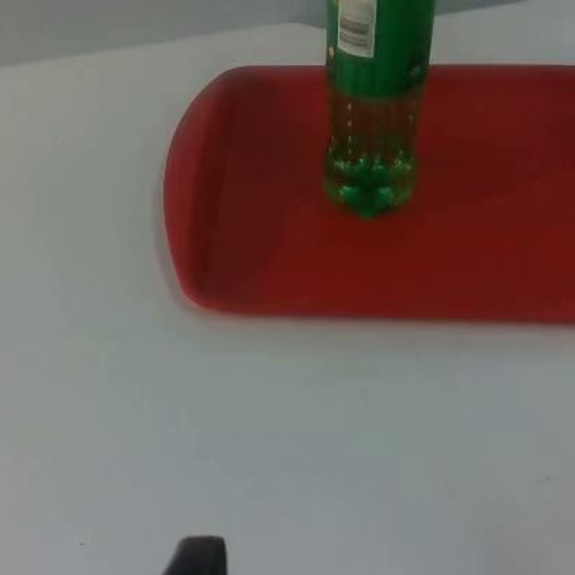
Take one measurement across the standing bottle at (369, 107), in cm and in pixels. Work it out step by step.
Actual size ≈ 5.5 cm
Edges: (328, 106), (419, 109)
Apparent size = √((419 − 328)² + (109 − 106)²) = 91 px
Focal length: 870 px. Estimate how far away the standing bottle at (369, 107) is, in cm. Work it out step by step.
Distance = focal length × actual size / apparent size = 870 × 5.5 / 91 = 52.6 cm
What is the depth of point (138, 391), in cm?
49.6
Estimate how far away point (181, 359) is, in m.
0.510
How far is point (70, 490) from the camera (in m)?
0.456
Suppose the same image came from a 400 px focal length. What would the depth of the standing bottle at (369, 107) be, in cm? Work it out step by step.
Distance = focal length × actual size / apparent size = 400 × 5.5 / 91 = 24.2 cm
